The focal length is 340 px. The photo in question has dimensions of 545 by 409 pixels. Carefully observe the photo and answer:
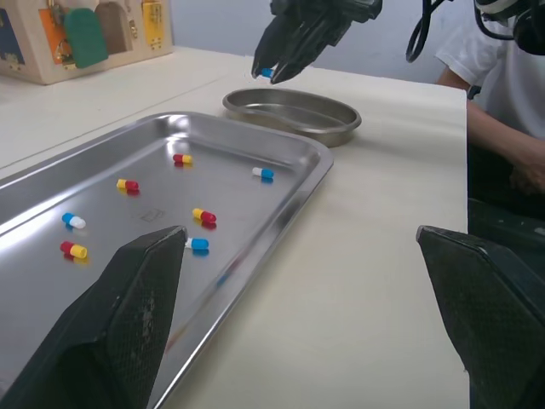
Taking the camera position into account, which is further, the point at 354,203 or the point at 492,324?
the point at 354,203

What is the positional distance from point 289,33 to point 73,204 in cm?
24.5

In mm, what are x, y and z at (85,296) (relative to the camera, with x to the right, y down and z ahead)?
(-36, 17, 63)

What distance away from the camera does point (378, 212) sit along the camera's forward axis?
0.910 feet

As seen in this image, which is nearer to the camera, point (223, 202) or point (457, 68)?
point (223, 202)

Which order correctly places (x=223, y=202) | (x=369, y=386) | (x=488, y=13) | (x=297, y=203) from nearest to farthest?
(x=369, y=386), (x=297, y=203), (x=223, y=202), (x=488, y=13)

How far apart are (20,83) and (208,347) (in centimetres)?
56.6

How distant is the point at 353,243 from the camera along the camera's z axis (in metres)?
0.244

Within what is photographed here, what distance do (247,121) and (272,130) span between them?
0.064 m

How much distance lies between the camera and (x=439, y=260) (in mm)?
89

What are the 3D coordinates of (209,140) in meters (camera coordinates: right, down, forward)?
(-0.074, -0.072, 0.369)

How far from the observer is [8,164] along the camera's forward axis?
1.012ft

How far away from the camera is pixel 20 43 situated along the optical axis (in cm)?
48.4

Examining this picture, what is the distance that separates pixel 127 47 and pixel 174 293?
68.7 centimetres

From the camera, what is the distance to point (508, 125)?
0.813 metres

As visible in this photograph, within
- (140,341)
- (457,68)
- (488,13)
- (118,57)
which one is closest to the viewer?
(140,341)

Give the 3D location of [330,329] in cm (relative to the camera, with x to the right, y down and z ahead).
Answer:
(3.0, 6.9, 18.5)

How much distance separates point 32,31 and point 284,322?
559 millimetres

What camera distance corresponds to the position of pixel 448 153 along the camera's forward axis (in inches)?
14.98

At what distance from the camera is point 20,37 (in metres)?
0.477

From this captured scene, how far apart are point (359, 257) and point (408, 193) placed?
10.6 centimetres

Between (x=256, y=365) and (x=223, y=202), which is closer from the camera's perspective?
(x=256, y=365)

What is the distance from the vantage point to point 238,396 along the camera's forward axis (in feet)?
0.497
